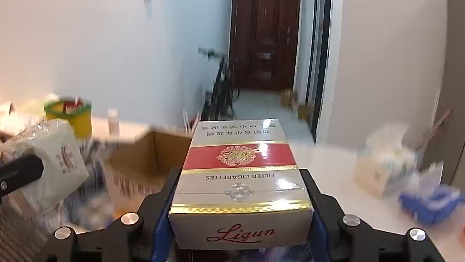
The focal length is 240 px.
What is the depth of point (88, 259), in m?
0.062
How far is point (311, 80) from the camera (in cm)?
300.2
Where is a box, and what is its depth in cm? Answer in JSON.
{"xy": [241, 195], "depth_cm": 9.3}
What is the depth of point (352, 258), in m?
0.058
